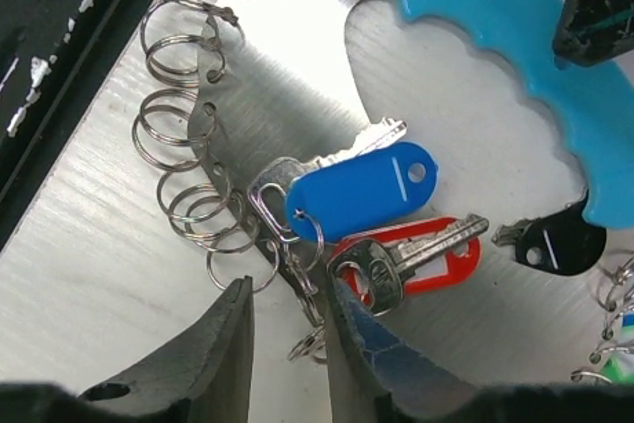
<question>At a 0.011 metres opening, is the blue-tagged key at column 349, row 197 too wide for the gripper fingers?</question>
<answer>Yes.</answer>
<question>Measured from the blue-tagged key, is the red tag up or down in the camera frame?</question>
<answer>Down.</answer>
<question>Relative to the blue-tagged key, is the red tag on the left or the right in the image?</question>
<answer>Right.</answer>
